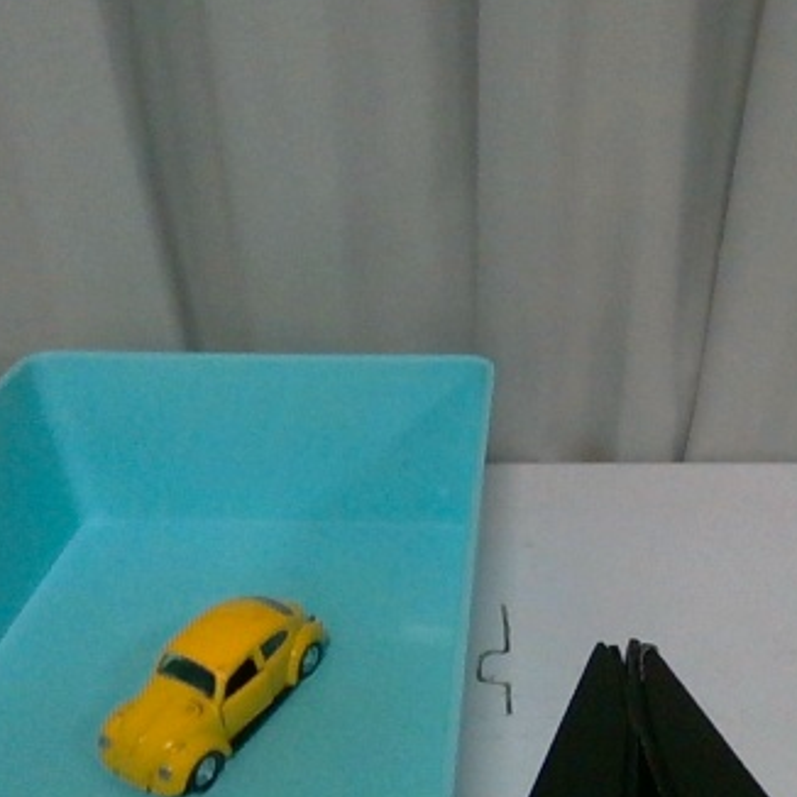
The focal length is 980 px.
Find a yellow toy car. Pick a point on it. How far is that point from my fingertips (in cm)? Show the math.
Where the fingertips would meet: pixel (602, 650), depth ~ 10.2 cm
Yellow toy car: pixel (243, 651), depth ~ 40.0 cm
Forward = object depth - fingertip depth = 40.0 - 10.2 = 29.8 cm
Right of the fingertips ~ -12.1 cm
Down from the fingertips ~ 6.4 cm
Straight-line distance = sqrt(forward**2 + right**2 + down**2) = sqrt(29.8**2 + (-12.1)**2 + 6.4**2) = 32.8 cm
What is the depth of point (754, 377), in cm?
56.7
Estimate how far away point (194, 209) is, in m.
0.514
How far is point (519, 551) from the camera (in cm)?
53.1
